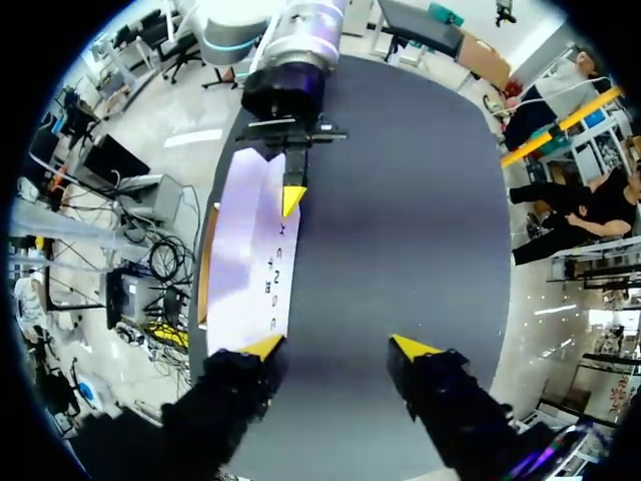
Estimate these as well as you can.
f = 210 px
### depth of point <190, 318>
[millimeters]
I'd estimate 303 mm.

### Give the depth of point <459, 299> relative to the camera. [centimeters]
It's 36.5 cm away.

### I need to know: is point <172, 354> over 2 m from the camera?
No

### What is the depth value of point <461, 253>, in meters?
Point <461, 253> sits about 0.376 m away.

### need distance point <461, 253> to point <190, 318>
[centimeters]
I get 53.8 cm.

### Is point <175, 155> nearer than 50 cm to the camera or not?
No

